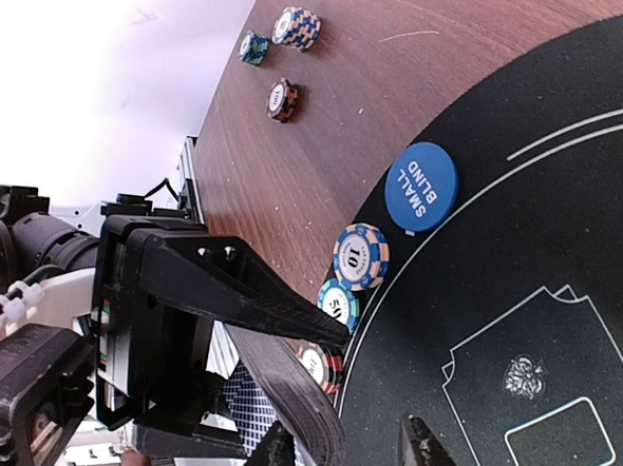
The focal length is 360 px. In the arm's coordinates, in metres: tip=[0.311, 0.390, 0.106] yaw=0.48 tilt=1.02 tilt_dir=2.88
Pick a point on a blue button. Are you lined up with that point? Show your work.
Blue button: pixel (420, 187)
Going straight down, the gripper lands at: (349, 434)
Gap right in the picture ≈ -0.034 m (measured in the arm's xy plane; from this camera angle, the point appears right of the landing spot)
Gap up in the picture ≈ 0.100 m
Picture right, in the arm's axes = (cos(yaw), sin(yaw)) = (cos(0.48), sin(0.48)) = (0.887, 0.462)
Picture up, in the arm's axes = (-sin(yaw), cos(yaw)) = (-0.462, 0.887)
Move = gap right · picture right + gap up · picture up = -0.034 · (0.887, 0.462) + 0.100 · (-0.462, 0.887) = (-0.076, 0.073) m
Target = tip + move = (0.311, 0.390) + (-0.076, 0.073) = (0.235, 0.463) m
Length of the move = √((-0.076)² + 0.073²) = 0.105 m
Lined up (within 0.02 m)? 0.105 ≥ 0.02, so no
